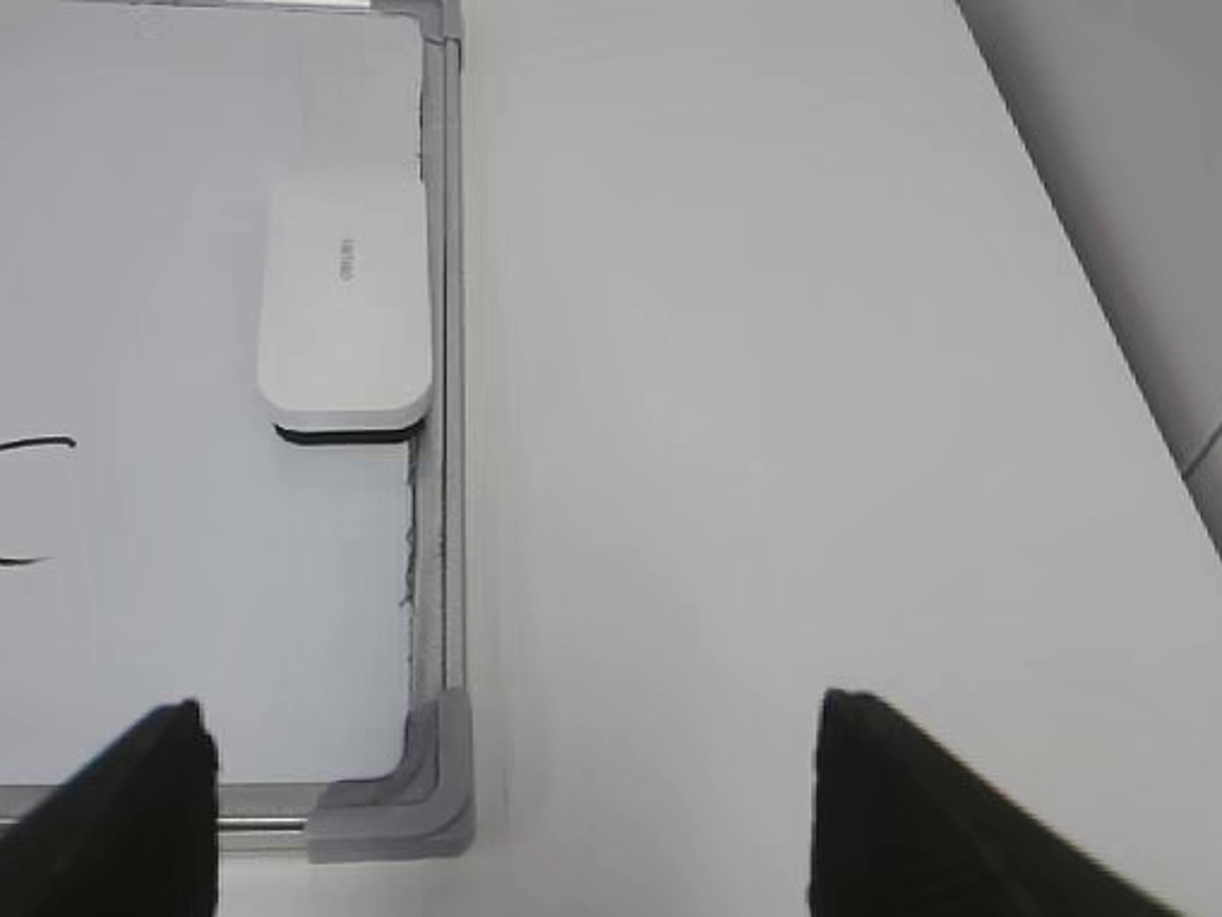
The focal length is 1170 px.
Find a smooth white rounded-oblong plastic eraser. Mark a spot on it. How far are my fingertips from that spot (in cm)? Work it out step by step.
Where the fingertips would meet: pixel (512, 778), depth ~ 12.1 cm
Smooth white rounded-oblong plastic eraser: pixel (344, 334), depth ~ 42.8 cm
Forward = object depth - fingertip depth = 42.8 - 12.1 = 30.7 cm
Right of the fingertips ~ -6.4 cm
Down from the fingertips ~ -9.7 cm
Distance = sqrt(forward**2 + right**2 + down**2) = sqrt(30.7**2 + (-6.4)**2 + (-9.7)**2) = 32.8 cm
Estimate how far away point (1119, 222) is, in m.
0.523
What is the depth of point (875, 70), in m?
0.601
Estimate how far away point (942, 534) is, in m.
0.425
